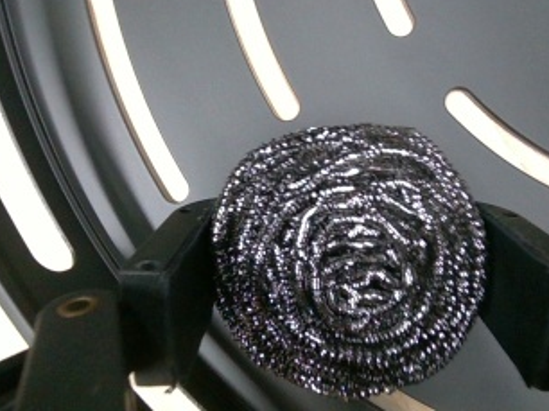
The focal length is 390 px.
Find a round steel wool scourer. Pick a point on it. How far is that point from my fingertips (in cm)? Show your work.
Where the fingertips would meet: pixel (333, 218), depth ≈ 11.2 cm
Round steel wool scourer: pixel (348, 236), depth ≈ 6.5 cm
Ahead = object depth − fingertip depth = 6.5 − 11.2 = -4.7 cm
Right of the fingertips ≈ -0.1 cm
Down from the fingertips ≈ 0.0 cm
Straight-line distance = √(ahead² + right² + down²) = √((-4.7)² + (-0.1)² + 0.0²) = 4.7 cm
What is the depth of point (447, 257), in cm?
6.7
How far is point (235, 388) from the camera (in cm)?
10.9
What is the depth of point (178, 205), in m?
0.118
